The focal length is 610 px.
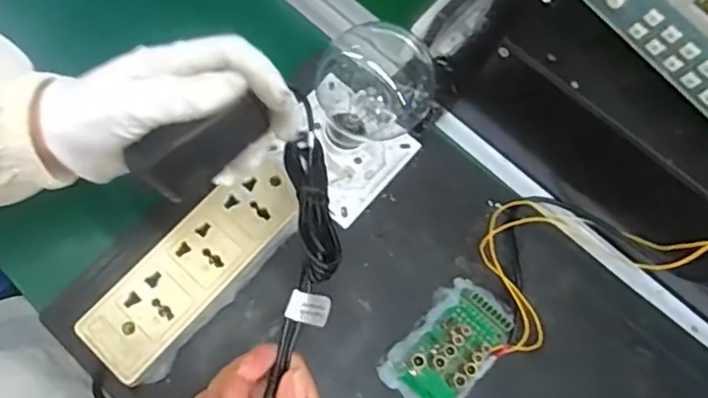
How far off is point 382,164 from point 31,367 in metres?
0.281

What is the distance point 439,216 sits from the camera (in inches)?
18.17

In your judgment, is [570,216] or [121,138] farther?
[570,216]

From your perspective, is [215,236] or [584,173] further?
[584,173]

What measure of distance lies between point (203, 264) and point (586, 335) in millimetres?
264

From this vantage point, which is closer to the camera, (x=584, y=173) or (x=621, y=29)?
(x=621, y=29)

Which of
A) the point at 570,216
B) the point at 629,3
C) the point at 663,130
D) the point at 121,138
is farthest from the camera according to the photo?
the point at 570,216

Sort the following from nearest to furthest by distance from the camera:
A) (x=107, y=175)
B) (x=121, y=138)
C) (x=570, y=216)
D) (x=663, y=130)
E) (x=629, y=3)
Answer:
1. (x=121, y=138)
2. (x=107, y=175)
3. (x=629, y=3)
4. (x=663, y=130)
5. (x=570, y=216)

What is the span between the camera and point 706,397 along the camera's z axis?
46.0 centimetres

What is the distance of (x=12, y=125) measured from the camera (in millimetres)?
306

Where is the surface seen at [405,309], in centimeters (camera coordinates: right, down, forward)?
(3.2, 7.5, 43.3)

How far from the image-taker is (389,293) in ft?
1.430

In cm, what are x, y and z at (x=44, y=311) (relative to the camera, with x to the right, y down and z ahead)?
(-20.8, 7.6, 38.6)

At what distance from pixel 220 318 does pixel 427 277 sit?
0.146 m

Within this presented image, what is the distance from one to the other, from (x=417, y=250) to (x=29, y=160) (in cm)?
26.6

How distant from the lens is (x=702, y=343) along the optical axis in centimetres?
47.4

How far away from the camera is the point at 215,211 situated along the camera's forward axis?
1.306 feet

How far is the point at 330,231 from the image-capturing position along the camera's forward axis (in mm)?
340

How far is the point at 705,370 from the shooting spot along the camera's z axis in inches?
18.42

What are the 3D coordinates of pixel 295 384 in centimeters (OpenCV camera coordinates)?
(-3.1, 9.2, 30.8)

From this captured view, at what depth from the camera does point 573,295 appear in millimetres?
463

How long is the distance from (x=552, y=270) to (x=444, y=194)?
0.297ft

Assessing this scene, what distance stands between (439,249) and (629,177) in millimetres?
209
